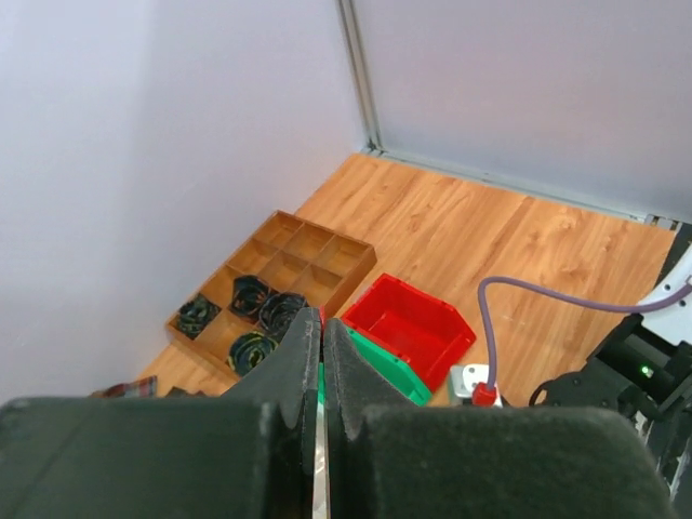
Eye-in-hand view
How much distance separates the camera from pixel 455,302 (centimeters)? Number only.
83.1
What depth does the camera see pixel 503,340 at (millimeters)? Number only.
763
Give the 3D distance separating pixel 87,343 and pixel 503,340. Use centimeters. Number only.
69.3
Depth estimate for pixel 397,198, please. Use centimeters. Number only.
104.6
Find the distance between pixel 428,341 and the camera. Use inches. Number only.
31.1
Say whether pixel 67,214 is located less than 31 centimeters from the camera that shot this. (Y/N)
N.
